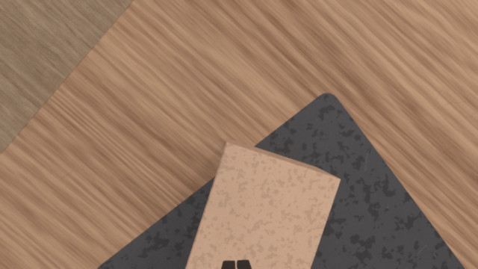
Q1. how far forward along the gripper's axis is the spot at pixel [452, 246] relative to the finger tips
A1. Something like 6.5 cm.

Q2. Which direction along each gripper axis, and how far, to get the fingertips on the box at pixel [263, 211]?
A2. Looks like 1.7 cm right, 2.3 cm up and 2.0 cm forward.

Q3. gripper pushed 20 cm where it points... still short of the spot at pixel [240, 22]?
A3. no

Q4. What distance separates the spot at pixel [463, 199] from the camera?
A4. 20.1 cm, roughly.

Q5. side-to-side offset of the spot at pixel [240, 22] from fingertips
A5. From here, 0.4 cm right.

